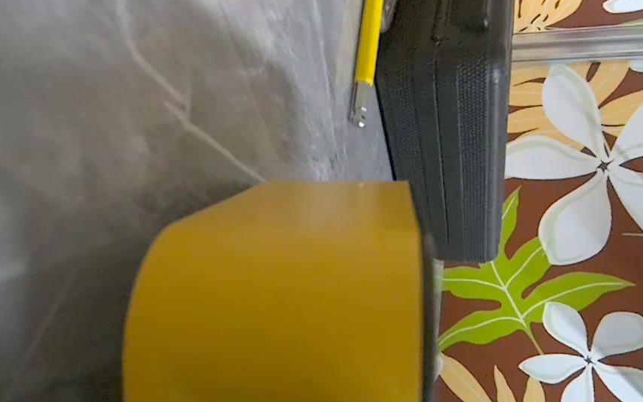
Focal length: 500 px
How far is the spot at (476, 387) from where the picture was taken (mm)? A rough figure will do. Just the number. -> 702
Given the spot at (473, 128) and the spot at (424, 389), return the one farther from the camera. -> spot at (473, 128)
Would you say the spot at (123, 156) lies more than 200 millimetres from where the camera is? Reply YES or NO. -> NO
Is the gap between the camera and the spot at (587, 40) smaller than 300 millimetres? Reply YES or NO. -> NO
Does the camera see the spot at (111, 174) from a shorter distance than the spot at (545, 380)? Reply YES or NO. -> YES
